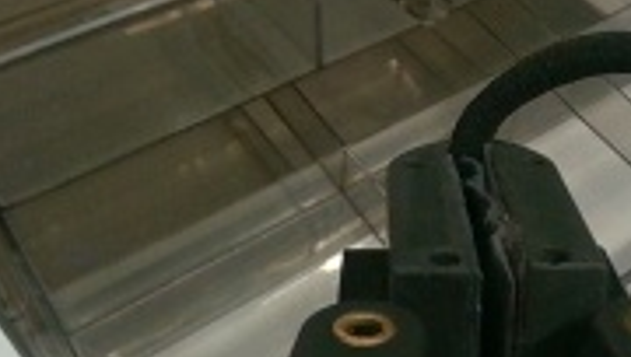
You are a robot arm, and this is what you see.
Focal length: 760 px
* **pixel (5, 50) z distance from camera:** 5.0 in
* **straight-line distance pixel (446, 232) to pixel (362, 12):** 3.9 in
* **pixel (446, 232) z distance from camera:** 3.1 in
* **d(pixel (33, 236), pixel (485, 152)):** 3.9 in
* **closest to lens, pixel (194, 36) or pixel (373, 176):** pixel (194, 36)
* **pixel (485, 152)-to-pixel (362, 12) depth gap:** 2.8 in
* **depth reading for pixel (33, 236):** 6.1 in
